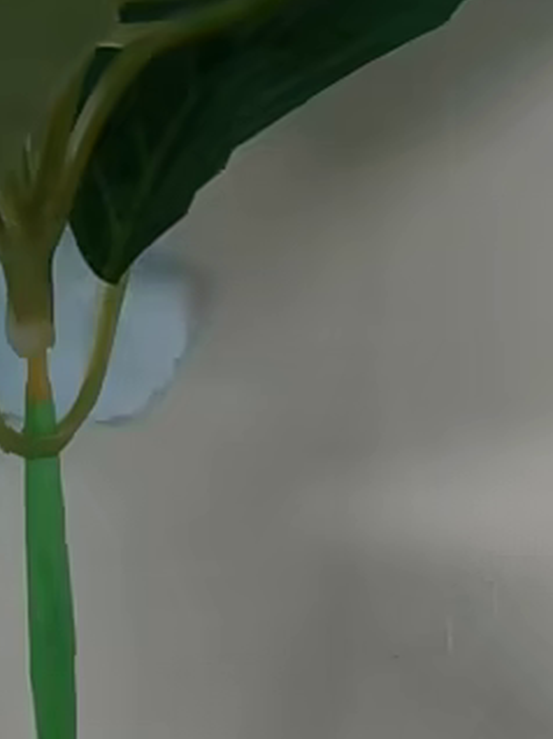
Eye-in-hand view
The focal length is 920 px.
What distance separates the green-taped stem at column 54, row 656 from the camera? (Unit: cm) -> 13
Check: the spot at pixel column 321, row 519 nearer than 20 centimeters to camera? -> Yes.
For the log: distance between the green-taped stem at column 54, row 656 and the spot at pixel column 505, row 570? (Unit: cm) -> 6
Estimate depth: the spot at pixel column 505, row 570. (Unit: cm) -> 12
